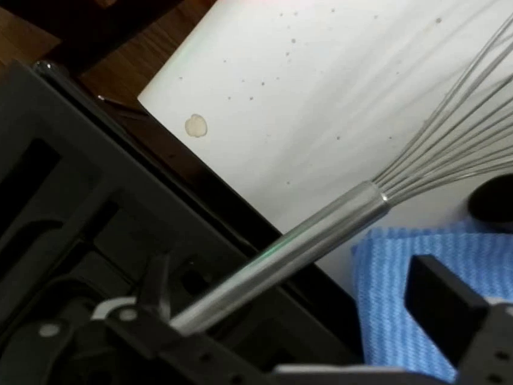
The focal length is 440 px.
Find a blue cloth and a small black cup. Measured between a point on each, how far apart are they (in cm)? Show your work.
Blue cloth: pixel (480, 258), depth ≈ 22.1 cm
Small black cup: pixel (510, 201), depth ≈ 21.9 cm
Gap in the image plane ≈ 3.2 cm
Depth gap = 22.1 - 21.9 = 0.2 cm
Distance = √(gap in the image plane² + depth gap²) = √(3.2² + 0.2²) = 3.2 cm
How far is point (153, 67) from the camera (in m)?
1.151
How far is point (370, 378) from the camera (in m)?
0.094
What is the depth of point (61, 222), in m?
0.262
